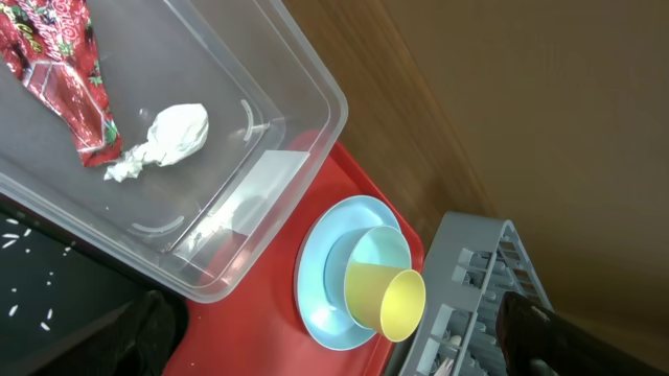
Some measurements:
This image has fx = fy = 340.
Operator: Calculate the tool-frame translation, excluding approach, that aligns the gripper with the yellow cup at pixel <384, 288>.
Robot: In gripper coordinates, pointing the fingers straight at the yellow cup at pixel <384, 288> calls for a shift of 1.9 inches right and 6.5 inches down.
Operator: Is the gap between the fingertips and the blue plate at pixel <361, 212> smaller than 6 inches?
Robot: No
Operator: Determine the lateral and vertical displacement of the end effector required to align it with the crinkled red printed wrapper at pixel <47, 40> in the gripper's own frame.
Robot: The gripper should go 7.1 inches left and 2.5 inches up.
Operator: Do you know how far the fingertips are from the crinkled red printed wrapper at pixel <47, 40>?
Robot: That's about 9.9 inches.
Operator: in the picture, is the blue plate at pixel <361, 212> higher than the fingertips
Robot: Yes.
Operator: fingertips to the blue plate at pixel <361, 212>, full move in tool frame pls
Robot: In the gripper's own frame, the offset from the fingertips to the blue plate at pixel <361, 212> is 1.3 inches right, 5.6 inches down and 11.7 inches forward.
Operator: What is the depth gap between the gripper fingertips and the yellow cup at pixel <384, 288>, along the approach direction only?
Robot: 7.4 inches.
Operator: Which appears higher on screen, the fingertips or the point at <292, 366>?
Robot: The fingertips are higher in the picture.
